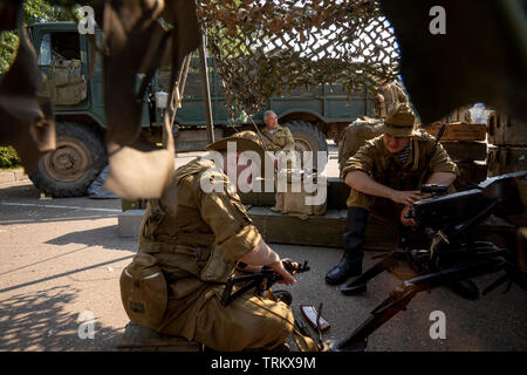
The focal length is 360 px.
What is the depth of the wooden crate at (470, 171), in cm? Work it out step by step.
Endpoints: (458, 172), (487, 172)
Actual size: about 29.9 cm
Apparent size = 487 - 458 = 29 px
Distance from the camera = focal length * actual size / apparent size = 360 * 29.9 / 29 = 371.2 cm
